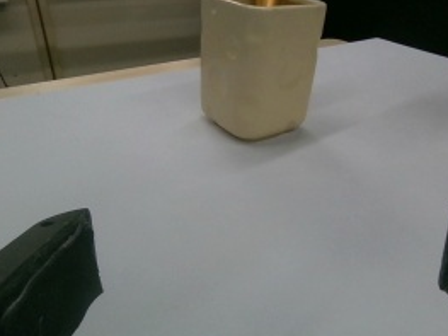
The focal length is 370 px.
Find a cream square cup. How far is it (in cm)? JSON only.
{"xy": [259, 40], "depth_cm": 26.9}
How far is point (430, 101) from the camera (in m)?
0.44
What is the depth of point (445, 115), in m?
0.41
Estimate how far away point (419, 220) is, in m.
0.25
